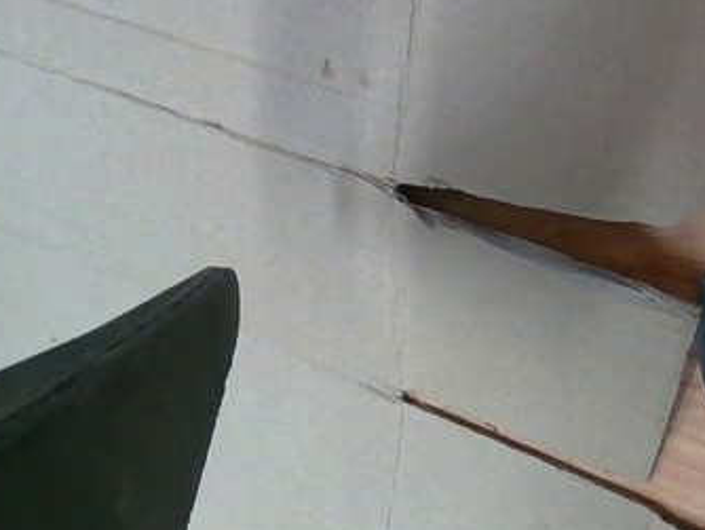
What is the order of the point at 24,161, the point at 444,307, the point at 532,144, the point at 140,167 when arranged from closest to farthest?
the point at 532,144, the point at 444,307, the point at 140,167, the point at 24,161

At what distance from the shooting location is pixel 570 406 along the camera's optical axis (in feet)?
0.565

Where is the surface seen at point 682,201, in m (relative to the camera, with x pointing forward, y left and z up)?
(0.138, -0.058, 0.011)

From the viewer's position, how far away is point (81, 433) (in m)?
0.100

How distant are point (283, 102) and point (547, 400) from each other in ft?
0.277

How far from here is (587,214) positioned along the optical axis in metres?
0.149

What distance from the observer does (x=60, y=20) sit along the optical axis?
0.198m

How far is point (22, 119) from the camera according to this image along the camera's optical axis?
0.222m

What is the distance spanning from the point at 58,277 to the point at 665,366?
170 mm

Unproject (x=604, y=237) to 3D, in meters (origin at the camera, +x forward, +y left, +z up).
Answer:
(0.150, -0.047, 0.005)

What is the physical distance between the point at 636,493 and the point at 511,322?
0.153 ft

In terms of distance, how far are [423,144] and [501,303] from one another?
0.037 metres

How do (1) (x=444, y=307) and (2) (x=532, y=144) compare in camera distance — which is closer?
(2) (x=532, y=144)

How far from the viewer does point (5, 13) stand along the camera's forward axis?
0.207m

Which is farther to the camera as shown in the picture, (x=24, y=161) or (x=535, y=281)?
(x=24, y=161)

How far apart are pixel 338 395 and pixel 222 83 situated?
80mm

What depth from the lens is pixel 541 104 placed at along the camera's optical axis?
14.4 centimetres

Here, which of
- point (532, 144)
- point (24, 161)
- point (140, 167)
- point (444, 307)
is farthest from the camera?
point (24, 161)

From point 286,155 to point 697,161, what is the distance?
0.088 m

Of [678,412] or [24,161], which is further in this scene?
[24,161]

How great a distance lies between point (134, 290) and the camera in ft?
0.756

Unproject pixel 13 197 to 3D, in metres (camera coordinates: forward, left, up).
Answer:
(0.239, 0.092, 0.019)

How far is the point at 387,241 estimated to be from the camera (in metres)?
0.178
